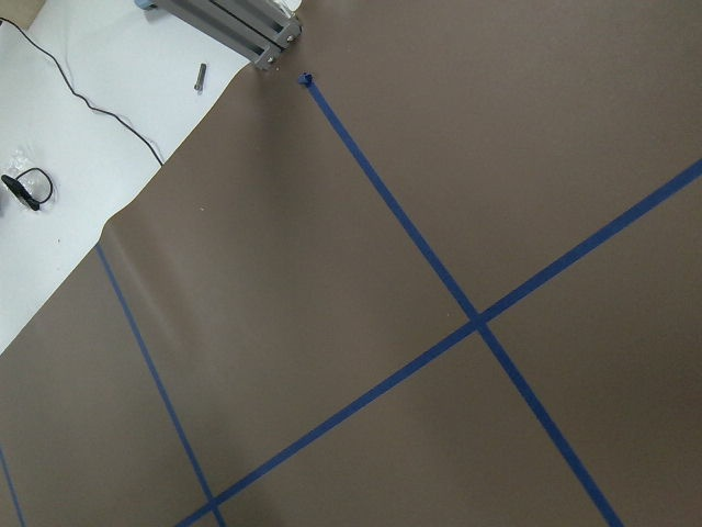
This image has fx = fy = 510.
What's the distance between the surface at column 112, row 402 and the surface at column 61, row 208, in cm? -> 44.2 cm
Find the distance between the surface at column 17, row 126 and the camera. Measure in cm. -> 105.1 cm
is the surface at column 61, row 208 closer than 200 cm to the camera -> Yep
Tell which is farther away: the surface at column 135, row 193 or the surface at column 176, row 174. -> The surface at column 135, row 193
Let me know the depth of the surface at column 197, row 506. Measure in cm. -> 63.1 cm
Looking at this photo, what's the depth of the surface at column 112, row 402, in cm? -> 71.6 cm
